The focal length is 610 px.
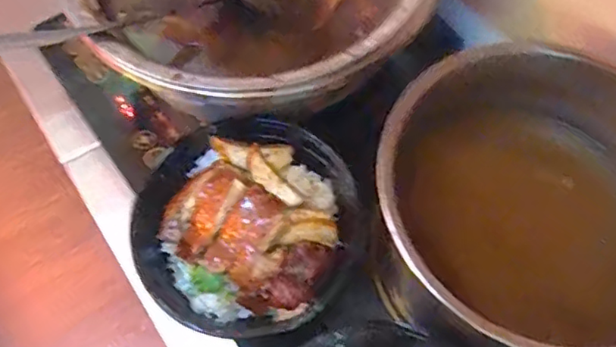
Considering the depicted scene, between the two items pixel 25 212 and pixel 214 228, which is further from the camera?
pixel 25 212

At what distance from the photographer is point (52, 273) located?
60.91 inches

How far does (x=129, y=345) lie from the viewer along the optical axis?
146.5 cm

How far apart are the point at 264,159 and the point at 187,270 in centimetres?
10.4

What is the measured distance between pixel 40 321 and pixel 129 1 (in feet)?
3.880

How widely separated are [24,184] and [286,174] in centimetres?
134.1

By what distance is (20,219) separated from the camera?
159.2cm

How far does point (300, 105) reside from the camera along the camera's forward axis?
0.502 meters

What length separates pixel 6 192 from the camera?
161.2 centimetres

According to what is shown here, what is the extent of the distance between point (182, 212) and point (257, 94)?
0.108 metres

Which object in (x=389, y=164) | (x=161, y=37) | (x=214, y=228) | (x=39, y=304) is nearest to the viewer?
(x=389, y=164)

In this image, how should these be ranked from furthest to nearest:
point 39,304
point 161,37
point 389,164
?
point 39,304 > point 161,37 > point 389,164

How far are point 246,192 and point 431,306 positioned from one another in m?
0.169

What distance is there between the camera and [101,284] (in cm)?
153.5

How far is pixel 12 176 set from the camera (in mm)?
1611

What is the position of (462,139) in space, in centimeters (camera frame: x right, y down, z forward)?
(12.4, -2.8, 48.3)

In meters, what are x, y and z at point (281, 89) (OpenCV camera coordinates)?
(-0.019, -0.060, 0.426)

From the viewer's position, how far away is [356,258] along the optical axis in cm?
48.7

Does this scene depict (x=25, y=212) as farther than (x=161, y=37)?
Yes

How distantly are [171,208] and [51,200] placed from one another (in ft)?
4.164

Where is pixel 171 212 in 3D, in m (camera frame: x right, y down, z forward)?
(-0.101, 0.029, 0.455)

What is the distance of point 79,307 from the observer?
1.518 meters

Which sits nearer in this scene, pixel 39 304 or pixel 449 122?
pixel 449 122
